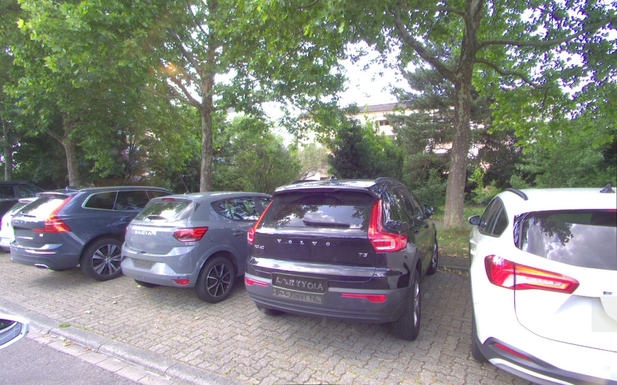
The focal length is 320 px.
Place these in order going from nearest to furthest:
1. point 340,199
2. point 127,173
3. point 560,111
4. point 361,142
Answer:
point 340,199
point 560,111
point 361,142
point 127,173

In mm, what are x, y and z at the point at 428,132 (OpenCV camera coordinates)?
(8441, -4468, 22189)

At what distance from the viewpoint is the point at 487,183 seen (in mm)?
27264

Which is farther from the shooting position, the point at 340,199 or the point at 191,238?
the point at 191,238

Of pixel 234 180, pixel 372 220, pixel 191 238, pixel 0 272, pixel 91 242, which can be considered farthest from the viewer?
pixel 234 180

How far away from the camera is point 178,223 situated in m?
4.18

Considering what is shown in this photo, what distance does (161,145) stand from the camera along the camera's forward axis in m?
24.2

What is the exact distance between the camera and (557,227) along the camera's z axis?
2.08 m

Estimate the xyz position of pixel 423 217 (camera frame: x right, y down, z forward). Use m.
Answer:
(1.65, 0.27, 4.55)

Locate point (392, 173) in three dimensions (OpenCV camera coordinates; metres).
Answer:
(3.94, -1.14, 14.95)

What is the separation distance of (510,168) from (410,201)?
23.1 meters

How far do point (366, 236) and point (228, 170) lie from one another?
34.1 meters

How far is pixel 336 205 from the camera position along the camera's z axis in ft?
10.1

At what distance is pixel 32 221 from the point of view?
5116 millimetres

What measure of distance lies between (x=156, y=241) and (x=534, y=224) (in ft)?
13.5

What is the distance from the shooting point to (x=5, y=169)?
90.6 ft

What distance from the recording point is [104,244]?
18.5ft

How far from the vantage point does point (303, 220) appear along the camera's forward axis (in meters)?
2.99

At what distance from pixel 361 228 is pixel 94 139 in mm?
15496

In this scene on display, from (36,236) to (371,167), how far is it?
1288 cm

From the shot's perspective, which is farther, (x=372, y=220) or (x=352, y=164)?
(x=352, y=164)

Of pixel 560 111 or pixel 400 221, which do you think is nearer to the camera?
pixel 400 221

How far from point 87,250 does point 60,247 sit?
40 cm
